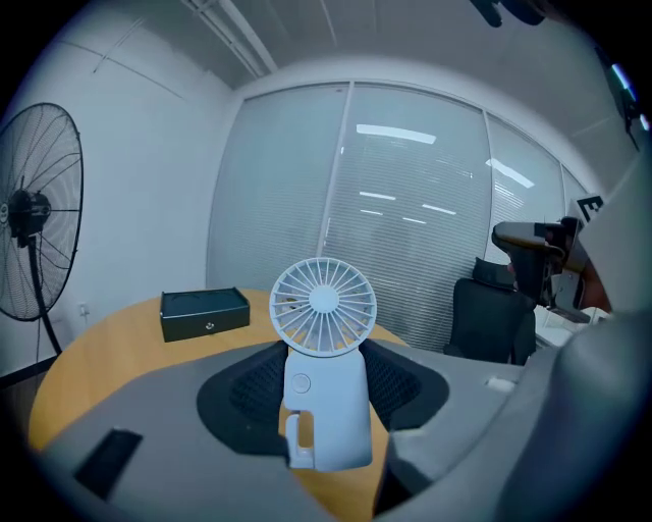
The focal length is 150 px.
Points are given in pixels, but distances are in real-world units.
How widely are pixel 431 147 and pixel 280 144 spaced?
113.6cm

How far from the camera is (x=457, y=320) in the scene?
0.693 meters

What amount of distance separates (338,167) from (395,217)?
1.678 ft

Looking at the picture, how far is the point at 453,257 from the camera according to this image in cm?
84.4

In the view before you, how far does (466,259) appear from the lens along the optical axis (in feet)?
2.700

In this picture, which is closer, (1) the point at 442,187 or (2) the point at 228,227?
(1) the point at 442,187

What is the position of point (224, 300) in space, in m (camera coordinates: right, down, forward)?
(-0.327, 0.126, 0.437)

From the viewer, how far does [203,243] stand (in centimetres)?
125.6

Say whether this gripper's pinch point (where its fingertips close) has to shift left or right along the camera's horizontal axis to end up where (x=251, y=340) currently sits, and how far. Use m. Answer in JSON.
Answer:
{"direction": "left", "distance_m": 0.218}

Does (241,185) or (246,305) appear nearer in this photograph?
(246,305)

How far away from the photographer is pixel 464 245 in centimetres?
82.1

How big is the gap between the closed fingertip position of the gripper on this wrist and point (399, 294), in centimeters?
97.2

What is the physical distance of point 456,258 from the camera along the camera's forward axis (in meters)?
0.839

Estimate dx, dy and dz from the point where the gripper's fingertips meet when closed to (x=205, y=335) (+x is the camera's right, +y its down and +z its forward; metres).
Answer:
(-0.335, 0.149, 0.220)

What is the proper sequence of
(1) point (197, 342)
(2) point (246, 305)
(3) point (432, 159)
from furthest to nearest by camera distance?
1. (3) point (432, 159)
2. (2) point (246, 305)
3. (1) point (197, 342)

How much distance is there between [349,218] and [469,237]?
82.7 centimetres

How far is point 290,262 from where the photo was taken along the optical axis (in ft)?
3.564

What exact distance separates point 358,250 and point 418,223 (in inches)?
16.84

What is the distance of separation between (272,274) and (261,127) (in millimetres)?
1321

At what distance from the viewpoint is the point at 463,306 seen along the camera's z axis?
69.6cm

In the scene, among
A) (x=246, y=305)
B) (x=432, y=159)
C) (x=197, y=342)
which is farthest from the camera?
(x=432, y=159)

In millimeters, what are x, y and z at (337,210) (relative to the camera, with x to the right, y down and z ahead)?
(76, -338, 993)

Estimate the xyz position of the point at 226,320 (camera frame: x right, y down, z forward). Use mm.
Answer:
(-282, 169, 378)

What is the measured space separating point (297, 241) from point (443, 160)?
118.0cm

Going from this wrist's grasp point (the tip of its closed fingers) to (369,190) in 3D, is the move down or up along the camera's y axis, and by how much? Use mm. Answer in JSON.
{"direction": "up", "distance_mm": 520}

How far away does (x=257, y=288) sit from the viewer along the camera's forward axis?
118.0 cm
